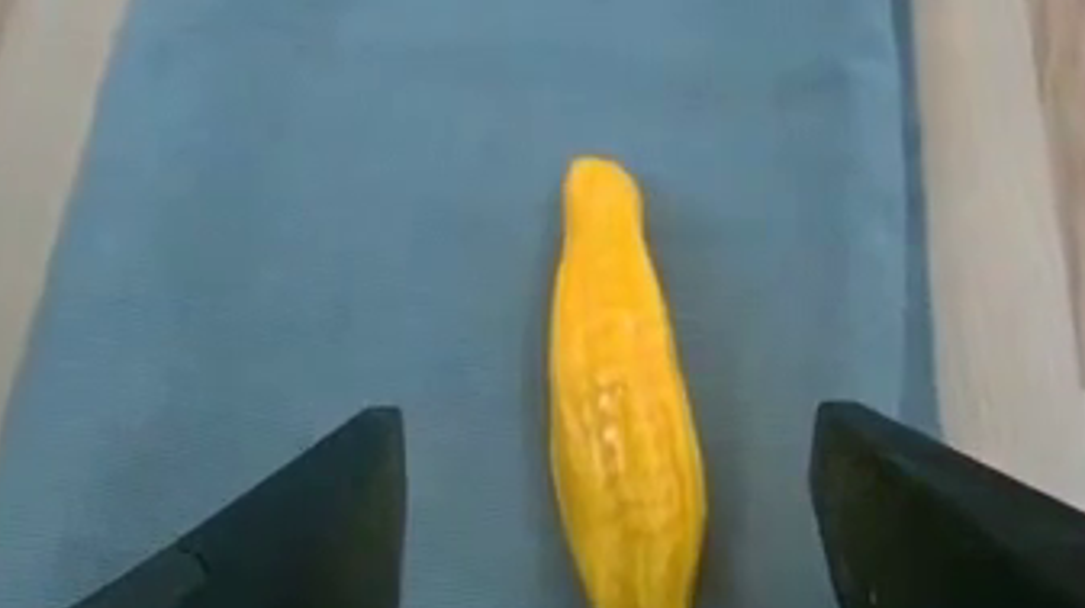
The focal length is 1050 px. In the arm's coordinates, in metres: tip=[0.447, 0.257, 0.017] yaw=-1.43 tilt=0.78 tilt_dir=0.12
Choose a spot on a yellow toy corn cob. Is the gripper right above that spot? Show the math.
Yellow toy corn cob: pixel (629, 461)
Where the gripper would land: (602, 467)
Gap right in the image ≈ 0.003 m
Gap up in the image ≈ 0.002 m
Image right, in the arm's axes = (cos(yaw), sin(yaw)) = (cos(-1.43), sin(-1.43)) = (0.140, -0.990)
Image up, in the arm's axes = (-sin(yaw), cos(yaw)) = (0.990, 0.140)
Move = gap right × image right + gap up × image up = 0.003 × (0.140, -0.990) + 0.002 × (0.990, 0.140) = (0.002, -0.003) m
Goal = tip + move = (0.447, 0.257) + (0.002, -0.003) = (0.449, 0.254) m
Length of the move = √(0.002² + (-0.003)²) = 0.004 m
Lined up (within 0.02 m)? 0.004 < 0.02, so yes
